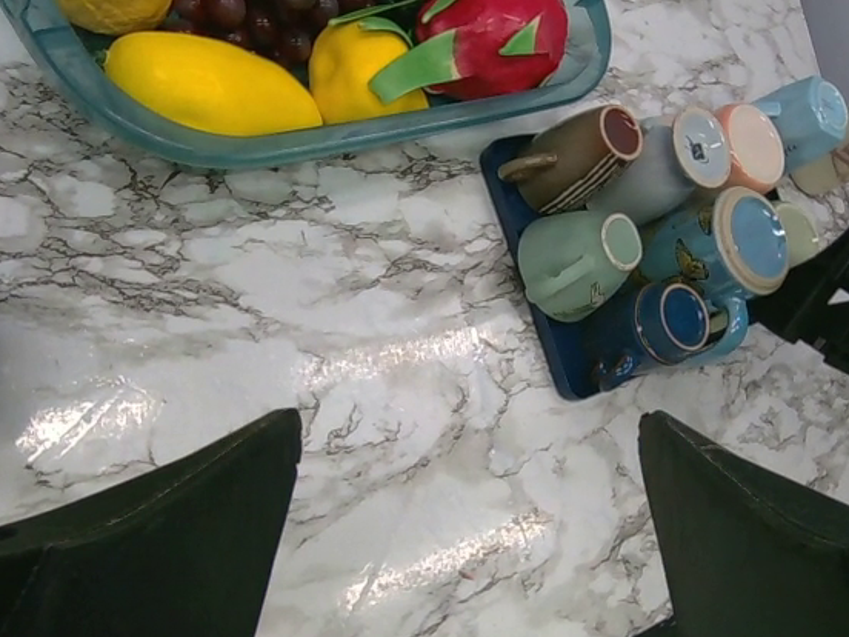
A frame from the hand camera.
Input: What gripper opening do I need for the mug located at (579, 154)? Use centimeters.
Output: Just about 5.7 centimeters.
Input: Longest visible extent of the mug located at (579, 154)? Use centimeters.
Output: It measures roughly 9.6 centimeters.
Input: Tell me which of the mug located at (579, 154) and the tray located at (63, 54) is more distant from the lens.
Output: The farther one is the mug.
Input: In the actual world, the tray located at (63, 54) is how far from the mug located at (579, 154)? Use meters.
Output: Around 0.298 meters, point to point.
